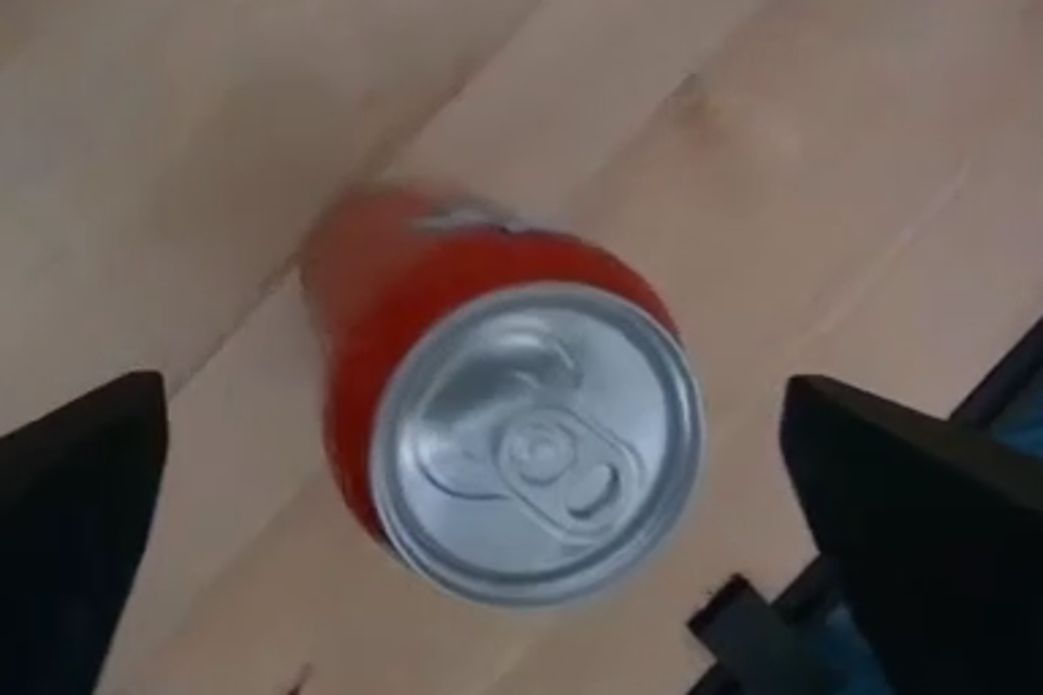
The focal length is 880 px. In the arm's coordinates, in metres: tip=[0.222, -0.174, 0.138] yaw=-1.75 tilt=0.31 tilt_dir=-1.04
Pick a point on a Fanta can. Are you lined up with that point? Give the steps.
Fanta can: at (495, 392)
Spot straight below the gripper: (442, 369)
Error right in the picture ~ 0.008 m
Error up in the picture ~ -0.004 m
Picture right, in the arm's axes = (cos(yaw), sin(yaw)) = (cos(-1.75), sin(-1.75)) = (-0.178, -0.984)
Picture up, in the arm's axes = (-sin(yaw), cos(yaw)) = (0.984, -0.178)
Move = error right * picture right + error up * picture up = 0.008 * (-0.178, -0.984) + (-0.004) * (0.984, -0.178) = (-0.005, -0.007) m
Target = tip + move = (0.222, -0.174) + (-0.005, -0.007) = (0.217, -0.181) m
Length of the move = sqrt((-0.005)**2 + (-0.007)**2) = 0.009 m
Lined up (within 0.02 m)? 0.009 < 0.02, so yes
